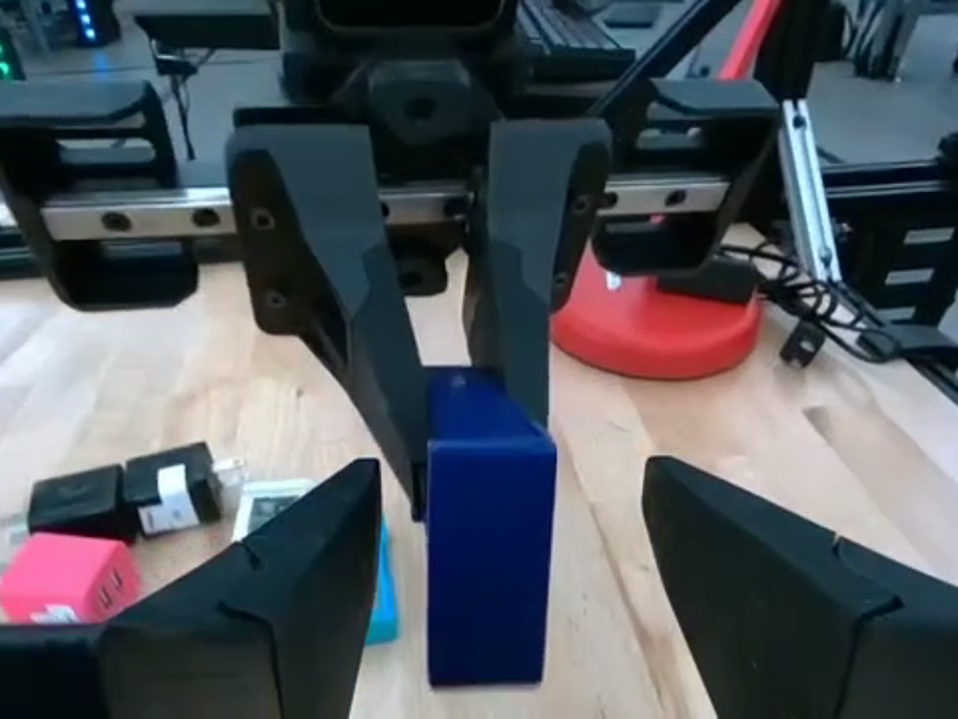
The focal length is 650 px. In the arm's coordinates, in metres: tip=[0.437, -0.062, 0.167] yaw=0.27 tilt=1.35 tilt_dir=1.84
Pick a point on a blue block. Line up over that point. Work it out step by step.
Blue block: pixel (491, 450)
Spot straight below the gripper: (510, 479)
Gap right in the picture ≈ -0.004 m
Gap up in the picture ≈ -0.019 m (as if seen from straight overhead; perspective puts the point's pixel above the landing spot)
Picture right, in the arm's axes = (cos(yaw), sin(yaw)) = (cos(0.27), sin(0.27)) = (0.964, 0.267)
Picture up, in the arm's axes = (-sin(yaw), cos(yaw)) = (-0.267, 0.964)
Move = gap right × picture right + gap up × picture up = -0.004 × (0.964, 0.267) + (-0.019) × (-0.267, 0.964) = (0.001, -0.019) m
Goal = tip + move = (0.437, -0.062) + (0.001, -0.019) = (0.438, -0.081) m
Distance to move = √(0.001² + (-0.019)²) = 0.019 m
Lined up already (within 0.02 m)? 0.019 < 0.02, so yes
